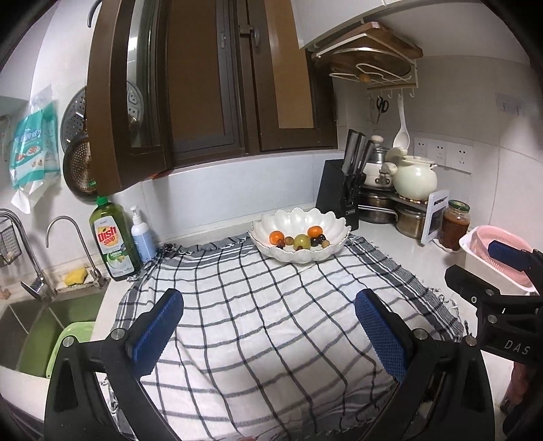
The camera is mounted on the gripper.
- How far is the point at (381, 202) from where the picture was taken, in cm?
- I'd estimate 66.4 cm.
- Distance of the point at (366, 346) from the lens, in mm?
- Looks like 278 mm.
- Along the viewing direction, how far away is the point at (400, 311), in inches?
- The camera is 12.9 in from the point at (400, 311).
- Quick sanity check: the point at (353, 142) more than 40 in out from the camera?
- Nope
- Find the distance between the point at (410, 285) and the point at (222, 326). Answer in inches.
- Close to 16.4 in.
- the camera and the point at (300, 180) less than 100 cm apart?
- Yep
